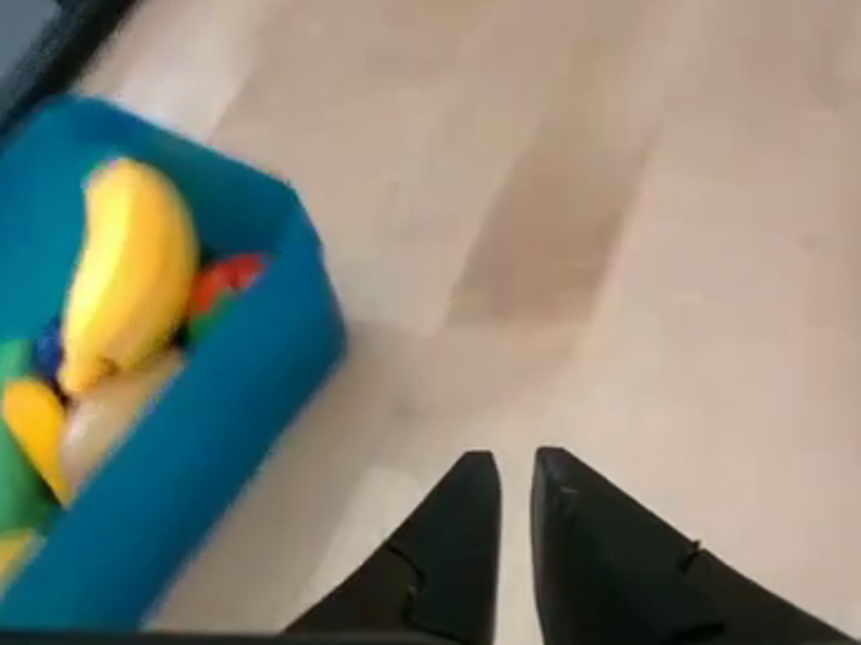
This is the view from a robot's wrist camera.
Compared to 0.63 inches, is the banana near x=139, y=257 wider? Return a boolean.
true
